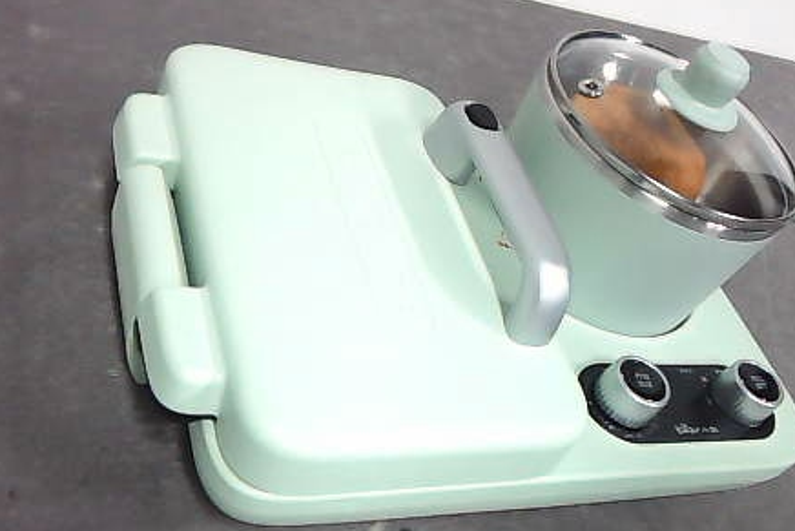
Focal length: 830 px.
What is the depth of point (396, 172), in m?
0.428
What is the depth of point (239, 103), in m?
0.416
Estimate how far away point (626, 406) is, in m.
0.408
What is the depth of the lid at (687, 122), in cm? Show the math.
True size ≈ 15.2 cm
Opposite edges: (583, 33), (791, 211)
Size in pixels = √((791 - 583)² + (211 - 33)²) = 274 px
Depth = focal length · true size / size in pixels = 830 · 15.2 / 274 = 46.0 cm
